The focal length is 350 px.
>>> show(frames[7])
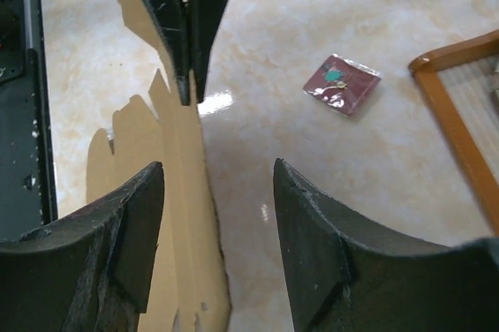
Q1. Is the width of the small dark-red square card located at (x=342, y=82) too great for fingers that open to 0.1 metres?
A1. No

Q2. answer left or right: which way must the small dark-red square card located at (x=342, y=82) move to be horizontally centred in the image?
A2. Left

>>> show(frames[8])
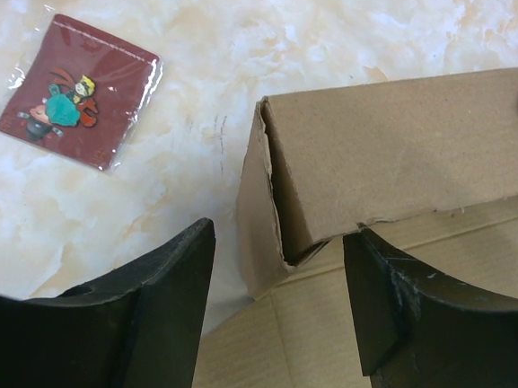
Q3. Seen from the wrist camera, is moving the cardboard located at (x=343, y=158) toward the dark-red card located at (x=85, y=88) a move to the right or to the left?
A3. Left

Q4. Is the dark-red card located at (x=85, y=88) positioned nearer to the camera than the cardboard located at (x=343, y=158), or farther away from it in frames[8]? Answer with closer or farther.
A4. Farther

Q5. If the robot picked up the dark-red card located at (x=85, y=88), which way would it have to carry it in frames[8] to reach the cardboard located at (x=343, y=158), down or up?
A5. Down

